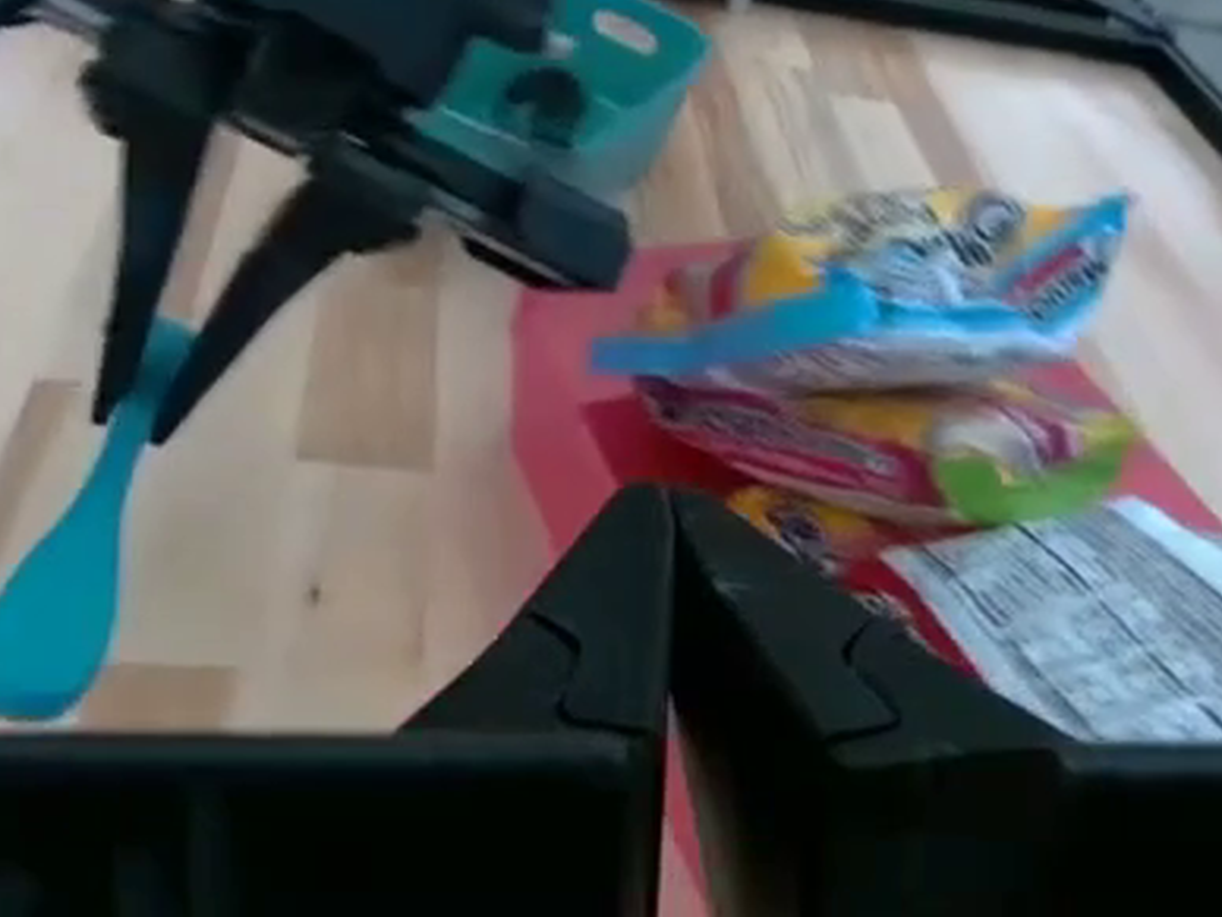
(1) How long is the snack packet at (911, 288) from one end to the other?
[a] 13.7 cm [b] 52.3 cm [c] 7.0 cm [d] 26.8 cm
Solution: [a]
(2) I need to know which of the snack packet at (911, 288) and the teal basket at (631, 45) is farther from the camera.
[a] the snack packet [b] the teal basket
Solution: [b]
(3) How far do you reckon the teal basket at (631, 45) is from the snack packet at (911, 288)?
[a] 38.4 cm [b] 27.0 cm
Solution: [b]
